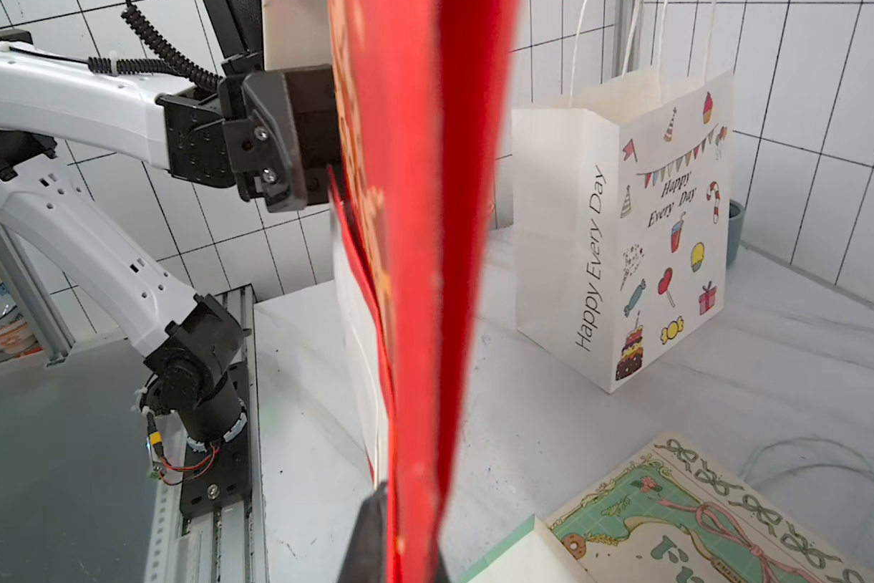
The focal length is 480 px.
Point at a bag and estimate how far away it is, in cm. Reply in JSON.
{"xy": [621, 150], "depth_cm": 40.2}
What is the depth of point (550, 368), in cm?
55.0
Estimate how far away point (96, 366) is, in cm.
69.9
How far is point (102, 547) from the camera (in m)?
0.456
